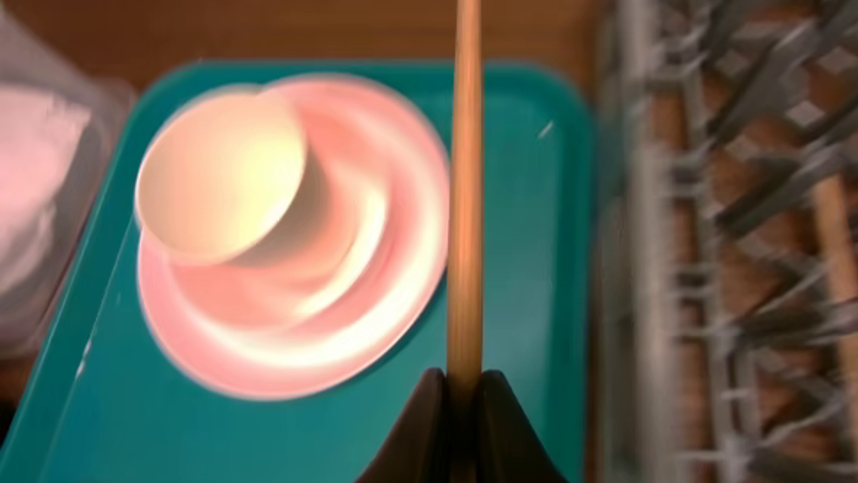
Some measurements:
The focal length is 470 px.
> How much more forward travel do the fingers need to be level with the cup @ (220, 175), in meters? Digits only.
0.117
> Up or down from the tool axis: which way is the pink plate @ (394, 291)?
down
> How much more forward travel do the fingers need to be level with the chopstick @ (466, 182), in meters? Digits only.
0.023
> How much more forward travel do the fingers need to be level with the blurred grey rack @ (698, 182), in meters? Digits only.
0.164
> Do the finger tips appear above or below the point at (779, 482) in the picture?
above
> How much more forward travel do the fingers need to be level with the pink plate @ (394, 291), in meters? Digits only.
0.138
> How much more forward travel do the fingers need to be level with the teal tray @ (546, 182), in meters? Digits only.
0.186
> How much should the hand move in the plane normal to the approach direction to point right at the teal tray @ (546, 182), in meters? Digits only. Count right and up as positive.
(0.048, -0.020)
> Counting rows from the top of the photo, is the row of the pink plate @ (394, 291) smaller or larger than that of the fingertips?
smaller
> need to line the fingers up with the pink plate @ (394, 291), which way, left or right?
left
